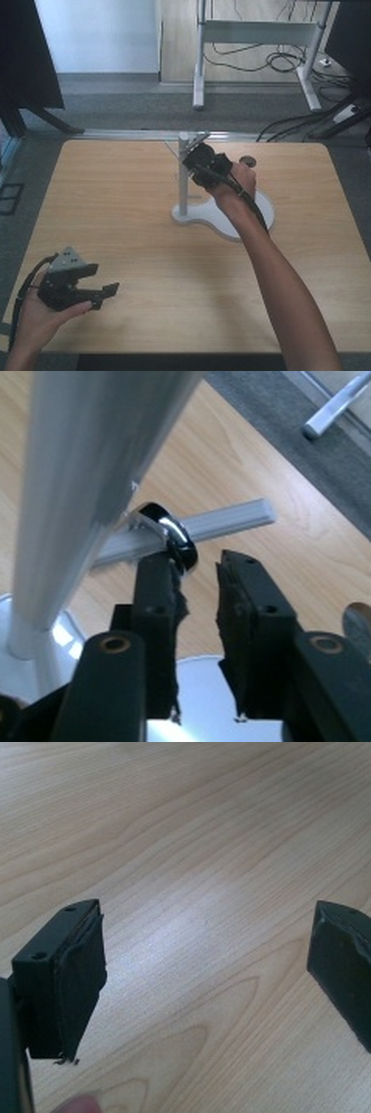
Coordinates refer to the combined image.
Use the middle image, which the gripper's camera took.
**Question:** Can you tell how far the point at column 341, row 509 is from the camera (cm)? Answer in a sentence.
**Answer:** Along the camera's viewing axis, the point at column 341, row 509 is 135.2 centimetres out.

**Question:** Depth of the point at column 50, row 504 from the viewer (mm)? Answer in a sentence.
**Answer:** The camera sees the point at column 50, row 504 at a depth of 66 millimetres.

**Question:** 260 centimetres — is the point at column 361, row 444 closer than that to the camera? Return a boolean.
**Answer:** True

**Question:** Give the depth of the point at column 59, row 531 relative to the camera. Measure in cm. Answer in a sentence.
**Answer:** The estimated depth of the point at column 59, row 531 from the camera is 7.3 centimetres.

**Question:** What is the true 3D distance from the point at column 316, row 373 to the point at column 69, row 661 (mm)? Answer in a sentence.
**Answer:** The real-world distance between the point at column 316, row 373 and the point at column 69, row 661 is approximately 1702 millimetres.

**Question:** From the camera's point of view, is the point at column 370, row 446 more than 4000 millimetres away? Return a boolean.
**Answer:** False

